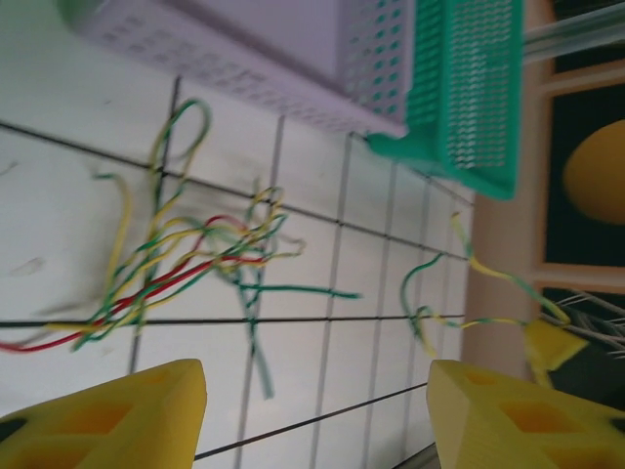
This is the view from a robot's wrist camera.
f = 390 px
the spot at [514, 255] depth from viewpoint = 70.7 centimeters
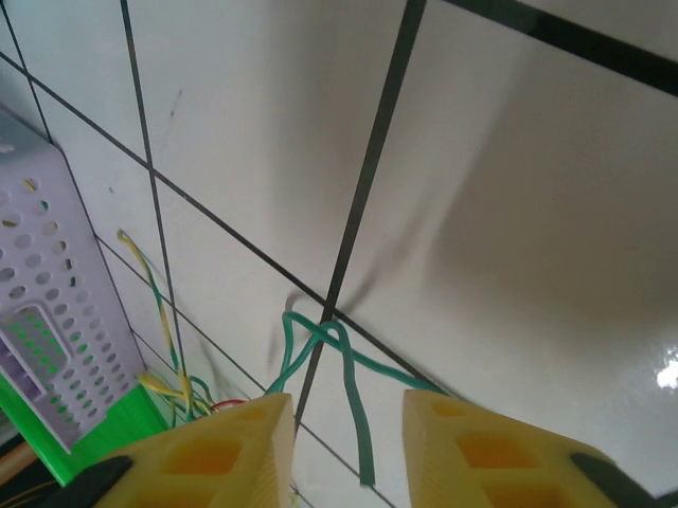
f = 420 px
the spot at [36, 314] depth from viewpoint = 25.9 centimeters
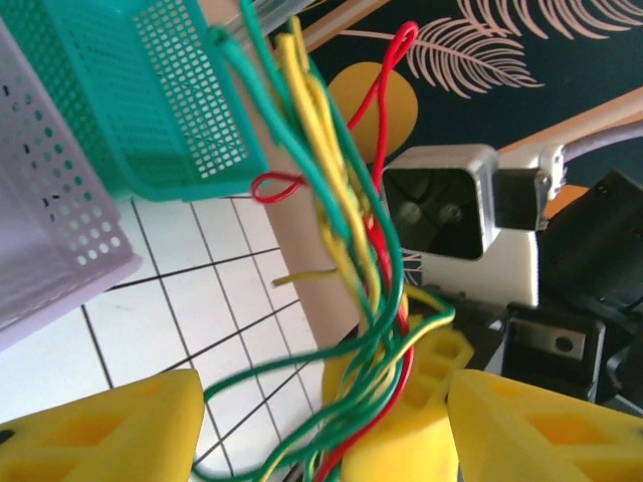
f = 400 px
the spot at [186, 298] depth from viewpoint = 48.4 centimeters
